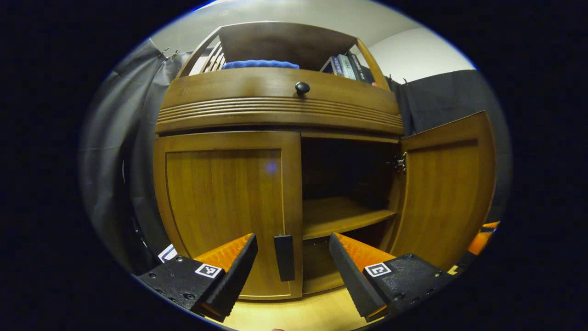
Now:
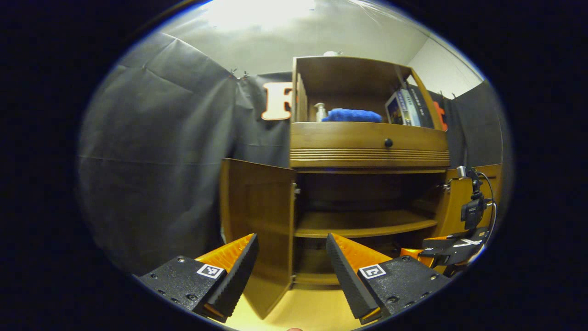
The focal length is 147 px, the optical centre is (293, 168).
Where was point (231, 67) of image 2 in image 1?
[164, 47]
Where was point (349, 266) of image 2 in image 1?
on the gripper
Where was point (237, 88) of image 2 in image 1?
[161, 66]
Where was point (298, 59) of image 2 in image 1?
[223, 28]
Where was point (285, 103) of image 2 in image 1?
hidden
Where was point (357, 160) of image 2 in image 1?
[244, 113]
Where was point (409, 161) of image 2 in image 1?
[340, 118]
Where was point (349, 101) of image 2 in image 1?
hidden
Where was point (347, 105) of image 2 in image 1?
hidden
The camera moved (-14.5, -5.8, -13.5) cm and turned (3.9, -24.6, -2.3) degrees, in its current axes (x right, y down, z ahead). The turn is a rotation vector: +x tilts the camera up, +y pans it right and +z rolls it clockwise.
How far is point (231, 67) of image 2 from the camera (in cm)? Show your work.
In image 1: (164, 47)
Lens distortion: too large to triangulate
Depth ≈ 76.1 cm
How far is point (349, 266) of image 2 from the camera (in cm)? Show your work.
In image 1: it moves with the camera, so can't triangulate
Depth ≈ 7.2 cm
